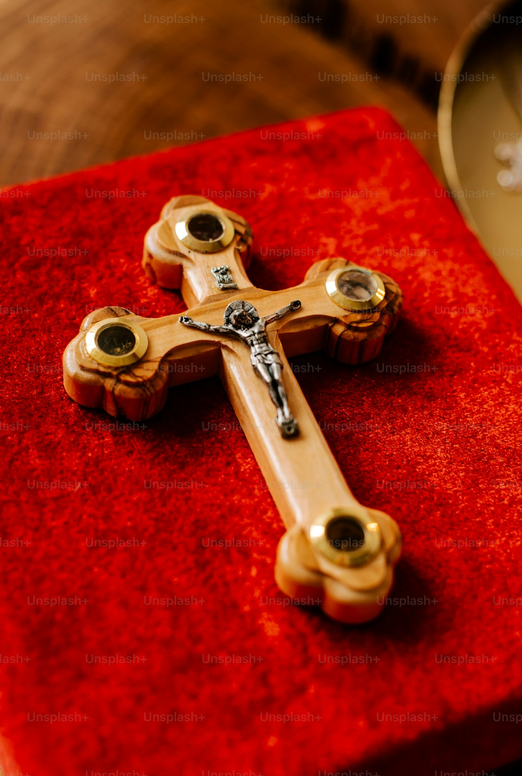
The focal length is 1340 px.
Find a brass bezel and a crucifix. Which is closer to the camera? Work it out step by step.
Brass bezel: pixel (342, 554), depth ≈ 33.3 cm
Crucifix: pixel (256, 385), depth ≈ 36.7 cm
Depths: 33.3 < 36.7
Answer: brass bezel
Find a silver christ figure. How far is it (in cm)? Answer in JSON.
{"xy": [260, 351], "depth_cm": 36.9}
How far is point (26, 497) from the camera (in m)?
0.360
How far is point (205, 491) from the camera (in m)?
0.366
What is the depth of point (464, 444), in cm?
38.1
